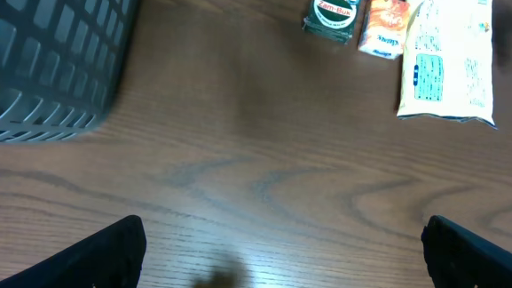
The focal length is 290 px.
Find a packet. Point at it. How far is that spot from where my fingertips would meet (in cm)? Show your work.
Where the fingertips would meet: pixel (278, 233), depth ≈ 9.5 cm
Packet: pixel (448, 47), depth ≈ 36.4 cm
Forward = object depth - fingertip depth = 36.4 - 9.5 = 26.9 cm
Right of the fingertips ≈ 21.3 cm
Down from the fingertips ≈ -14.0 cm
Straight-line distance = sqrt(forward^2 + right^2 + down^2) = sqrt(26.9^2 + 21.3^2 + (-14.0)^2) = 37.1 cm
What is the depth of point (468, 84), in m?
0.356
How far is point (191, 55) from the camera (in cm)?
35.8
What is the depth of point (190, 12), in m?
0.366
